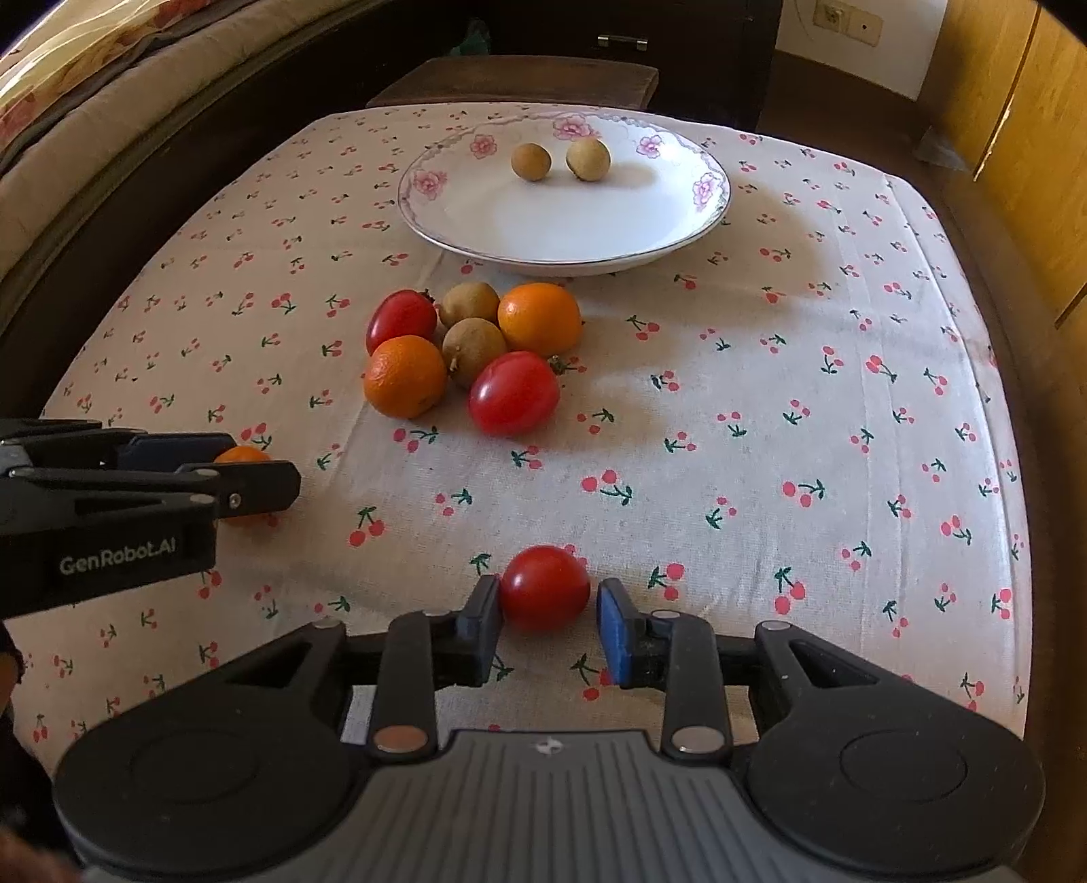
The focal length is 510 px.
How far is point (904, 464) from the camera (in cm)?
18.8
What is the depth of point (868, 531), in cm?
17.6
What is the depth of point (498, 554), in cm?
18.2
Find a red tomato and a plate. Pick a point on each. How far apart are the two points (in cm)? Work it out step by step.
Red tomato: pixel (545, 583), depth ≈ 13.6 cm
Plate: pixel (662, 194), depth ≈ 27.0 cm
Difference in the image plane ≈ 21.1 cm
Depth difference = 27.0 - 13.6 = 13.4 cm
Distance = √(difference in the image plane² + depth difference²) = √(21.1² + 13.4²) = 25.0 cm
